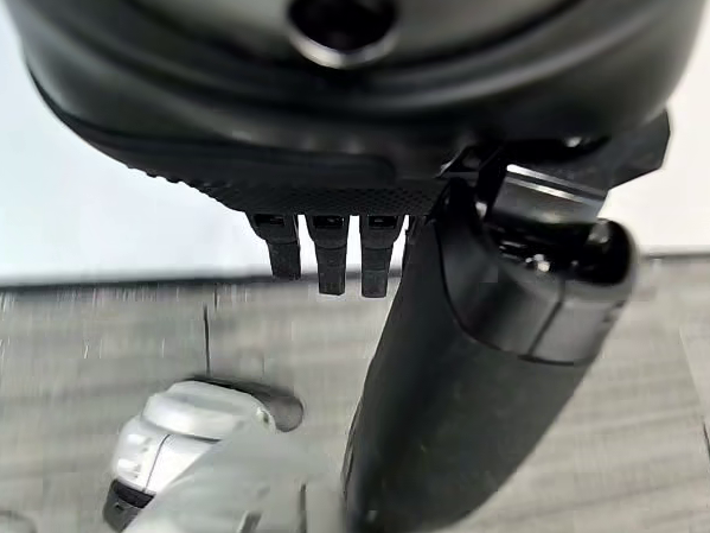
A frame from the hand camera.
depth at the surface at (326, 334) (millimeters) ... 587
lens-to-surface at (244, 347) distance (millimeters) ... 579
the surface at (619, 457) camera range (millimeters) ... 592
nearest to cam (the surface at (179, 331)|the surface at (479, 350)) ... surface at (479, 350)
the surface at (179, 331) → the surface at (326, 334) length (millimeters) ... 228
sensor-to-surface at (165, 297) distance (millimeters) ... 570
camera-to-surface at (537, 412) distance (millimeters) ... 63
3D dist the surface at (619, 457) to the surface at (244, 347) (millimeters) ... 654
